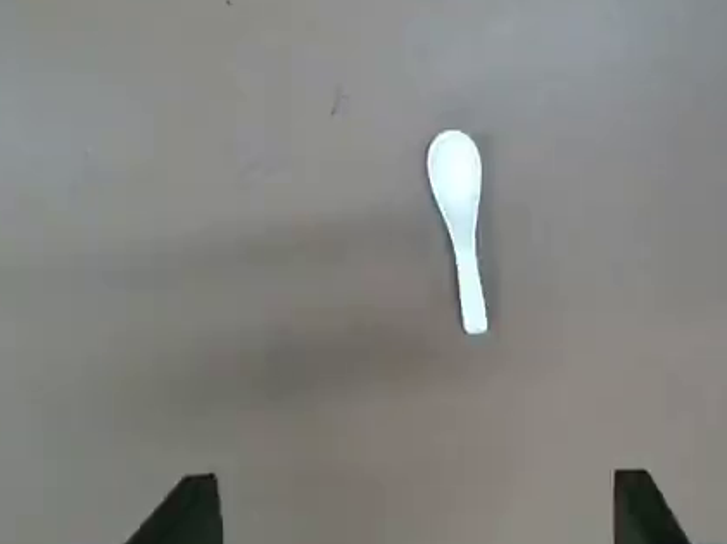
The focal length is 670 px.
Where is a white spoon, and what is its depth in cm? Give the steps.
Pixel: (451, 156)
Endpoints: (452, 130), (460, 304)
Span in pixels = sqrt((460 - 452)^2 + (304 - 130)^2) = 174 px
Physical span: about 12.4 cm
Depth = focal length * physical span / span in pixels = 670 * 12.4 / 174 = 47.7 cm
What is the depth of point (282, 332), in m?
0.489
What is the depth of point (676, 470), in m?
0.510
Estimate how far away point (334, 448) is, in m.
0.506
